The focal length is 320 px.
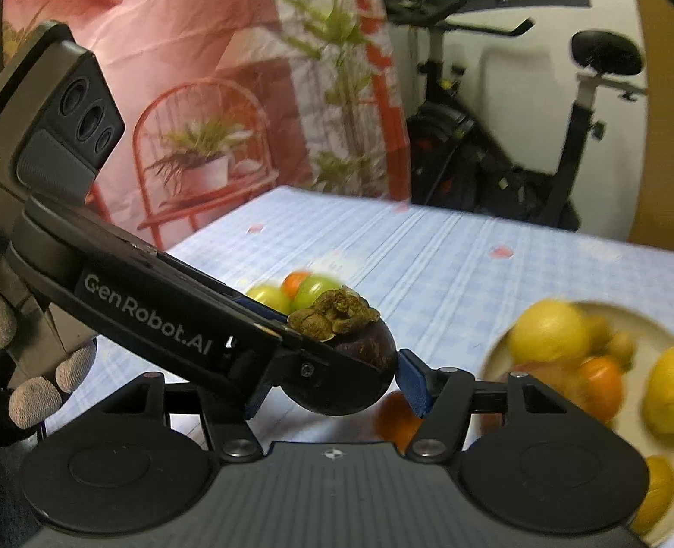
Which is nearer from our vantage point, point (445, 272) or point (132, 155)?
point (445, 272)

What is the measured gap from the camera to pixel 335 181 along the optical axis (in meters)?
1.046

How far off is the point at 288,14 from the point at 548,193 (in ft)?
3.103

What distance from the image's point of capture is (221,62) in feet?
2.362

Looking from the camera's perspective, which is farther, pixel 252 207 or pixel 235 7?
pixel 235 7

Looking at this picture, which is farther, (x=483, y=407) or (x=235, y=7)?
(x=235, y=7)

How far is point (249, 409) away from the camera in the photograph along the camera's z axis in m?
0.080

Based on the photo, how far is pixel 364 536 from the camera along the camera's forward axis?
34mm

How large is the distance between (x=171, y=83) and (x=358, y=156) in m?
0.648

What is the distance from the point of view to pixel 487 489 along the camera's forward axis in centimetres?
4.0

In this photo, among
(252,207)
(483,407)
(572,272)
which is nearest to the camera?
(483,407)

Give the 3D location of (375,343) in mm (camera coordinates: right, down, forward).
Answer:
(15, 27, 123)

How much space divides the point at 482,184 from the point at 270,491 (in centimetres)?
116.9

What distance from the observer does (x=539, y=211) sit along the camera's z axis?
83.8 centimetres

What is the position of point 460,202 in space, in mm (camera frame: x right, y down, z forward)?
(460, -265, 1123)

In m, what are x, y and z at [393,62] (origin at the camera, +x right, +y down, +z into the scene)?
(0.198, -0.736, 0.944)

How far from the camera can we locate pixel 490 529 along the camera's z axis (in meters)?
0.033

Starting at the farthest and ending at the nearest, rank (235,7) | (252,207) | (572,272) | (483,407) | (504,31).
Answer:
(504,31)
(235,7)
(252,207)
(572,272)
(483,407)

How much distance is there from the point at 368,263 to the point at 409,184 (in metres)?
0.942

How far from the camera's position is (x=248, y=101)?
0.812m

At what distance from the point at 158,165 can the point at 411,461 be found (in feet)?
3.086

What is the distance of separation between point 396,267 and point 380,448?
28.2cm

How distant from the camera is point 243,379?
7.9 centimetres
